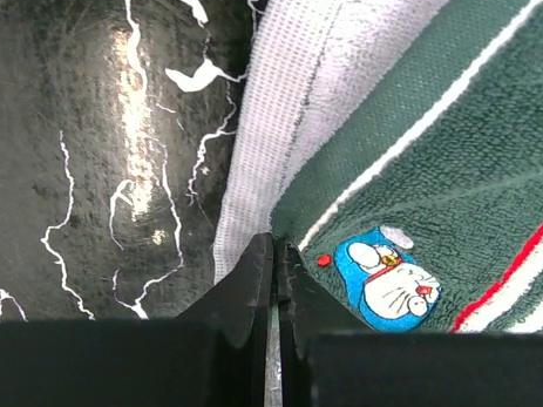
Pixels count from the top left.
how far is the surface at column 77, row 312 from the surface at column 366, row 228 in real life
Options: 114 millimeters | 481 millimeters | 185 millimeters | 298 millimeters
114 millimeters
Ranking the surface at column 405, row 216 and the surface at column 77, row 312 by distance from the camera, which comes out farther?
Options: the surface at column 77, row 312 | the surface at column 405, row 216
the surface at column 77, row 312
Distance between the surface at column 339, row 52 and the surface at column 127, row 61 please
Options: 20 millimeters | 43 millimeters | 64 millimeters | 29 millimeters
64 millimeters
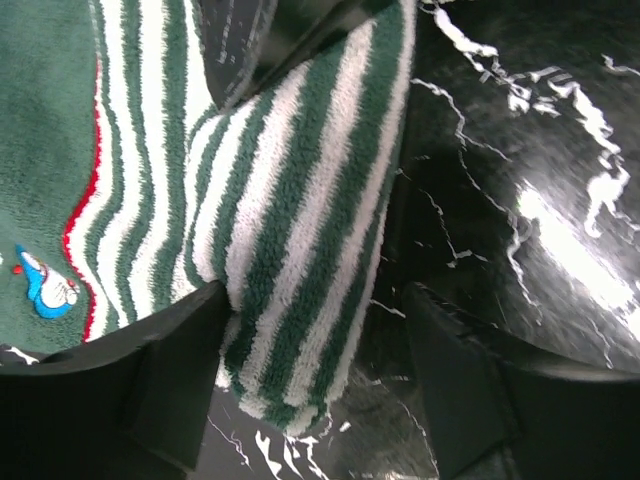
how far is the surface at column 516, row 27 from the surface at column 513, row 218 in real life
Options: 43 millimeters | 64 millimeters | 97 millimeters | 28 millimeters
64 millimeters
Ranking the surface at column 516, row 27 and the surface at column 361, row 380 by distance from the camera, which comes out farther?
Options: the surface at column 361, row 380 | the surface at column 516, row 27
the surface at column 361, row 380
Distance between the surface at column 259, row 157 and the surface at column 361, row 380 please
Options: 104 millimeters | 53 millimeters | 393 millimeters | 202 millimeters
104 millimeters
